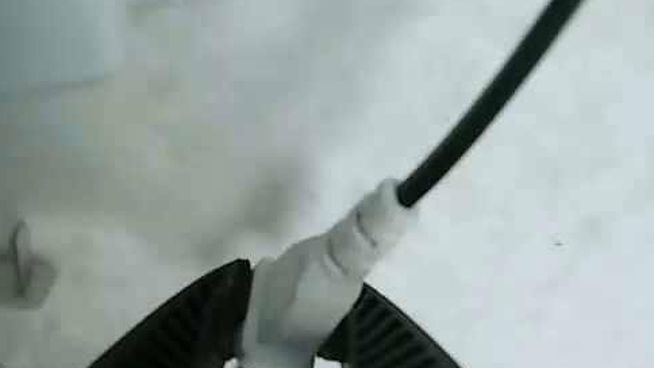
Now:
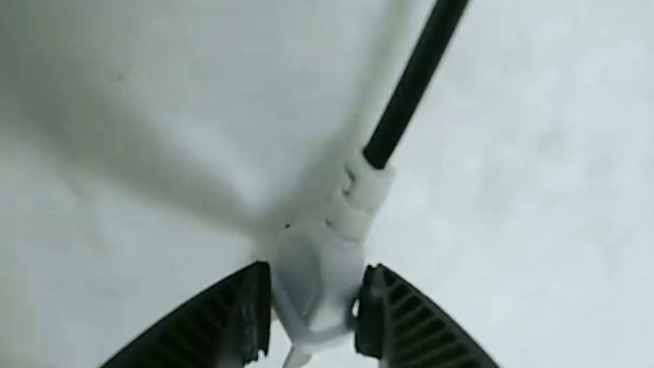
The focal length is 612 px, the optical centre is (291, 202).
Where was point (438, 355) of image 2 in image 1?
on the gripper
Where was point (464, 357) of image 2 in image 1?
on the gripper
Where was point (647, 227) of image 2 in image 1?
out of view
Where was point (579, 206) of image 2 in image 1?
out of view
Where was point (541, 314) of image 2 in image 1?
out of view
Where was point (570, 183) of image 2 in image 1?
out of view
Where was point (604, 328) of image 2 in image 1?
out of view
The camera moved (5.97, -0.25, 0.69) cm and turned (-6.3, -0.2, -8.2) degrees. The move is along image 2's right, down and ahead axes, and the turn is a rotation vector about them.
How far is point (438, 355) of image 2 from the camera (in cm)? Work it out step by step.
Match in image 1: it moves with the camera, so can't triangulate
Estimated depth ≈ 10.1 cm
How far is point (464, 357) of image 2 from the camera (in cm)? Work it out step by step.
Match in image 1: it moves with the camera, so can't triangulate
Estimated depth ≈ 10.0 cm
